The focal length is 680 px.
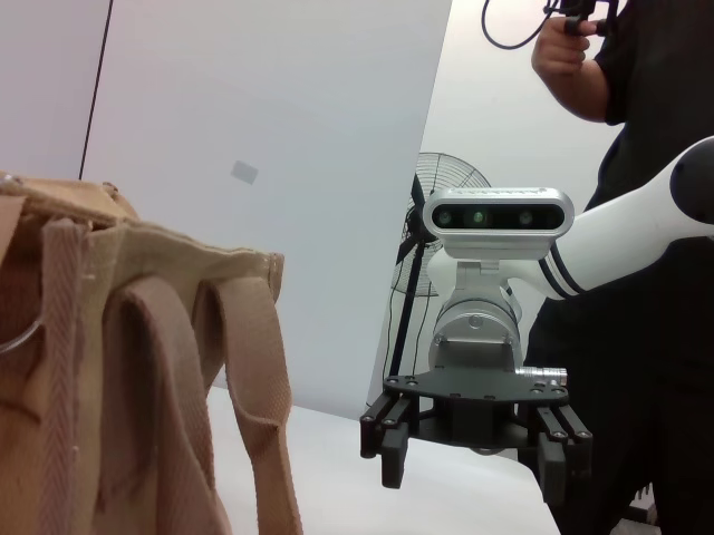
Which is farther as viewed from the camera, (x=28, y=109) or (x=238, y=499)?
(x=28, y=109)

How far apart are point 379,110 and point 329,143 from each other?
0.07 meters

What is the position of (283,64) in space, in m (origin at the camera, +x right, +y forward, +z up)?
(-0.078, 0.813, 0.247)

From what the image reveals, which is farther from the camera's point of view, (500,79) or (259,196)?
(500,79)

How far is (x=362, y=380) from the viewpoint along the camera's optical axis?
825 millimetres

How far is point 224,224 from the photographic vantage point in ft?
2.72

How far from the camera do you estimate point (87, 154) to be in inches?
33.35

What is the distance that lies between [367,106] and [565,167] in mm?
1587

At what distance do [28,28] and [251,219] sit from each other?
0.31m

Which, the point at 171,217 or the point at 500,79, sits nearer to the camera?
the point at 171,217

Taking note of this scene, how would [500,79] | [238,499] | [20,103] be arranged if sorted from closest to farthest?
1. [238,499]
2. [20,103]
3. [500,79]

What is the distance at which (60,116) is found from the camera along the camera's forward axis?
31.37 inches

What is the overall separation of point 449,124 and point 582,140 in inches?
17.08

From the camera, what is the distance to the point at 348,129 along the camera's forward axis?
2.654ft

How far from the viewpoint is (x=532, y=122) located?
223.2 cm

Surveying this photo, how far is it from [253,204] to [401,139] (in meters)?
0.19

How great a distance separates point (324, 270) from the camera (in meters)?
0.82

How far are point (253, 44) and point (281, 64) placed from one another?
0.04 meters

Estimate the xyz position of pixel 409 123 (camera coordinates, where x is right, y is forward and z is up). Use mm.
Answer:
(71, 804, 175)

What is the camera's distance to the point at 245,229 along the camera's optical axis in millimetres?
826

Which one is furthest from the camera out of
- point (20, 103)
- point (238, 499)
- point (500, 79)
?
point (500, 79)

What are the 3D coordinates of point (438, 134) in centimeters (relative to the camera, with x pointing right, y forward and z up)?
(29.7, 226.5, 45.5)

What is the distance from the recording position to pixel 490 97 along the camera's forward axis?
2241 millimetres
